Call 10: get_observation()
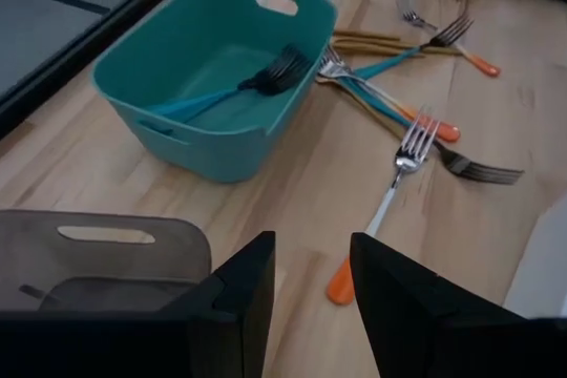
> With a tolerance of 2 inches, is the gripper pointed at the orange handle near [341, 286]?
No
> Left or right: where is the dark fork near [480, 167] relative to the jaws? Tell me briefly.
Going by the photo, right.
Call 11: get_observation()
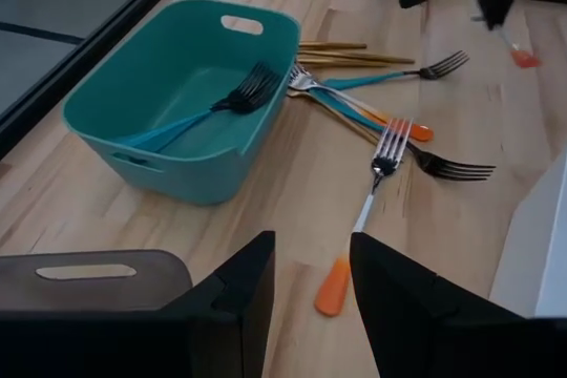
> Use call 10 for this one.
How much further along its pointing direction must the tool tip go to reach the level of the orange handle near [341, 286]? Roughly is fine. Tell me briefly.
Something like 5 inches.
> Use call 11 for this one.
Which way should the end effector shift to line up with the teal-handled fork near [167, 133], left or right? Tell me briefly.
left
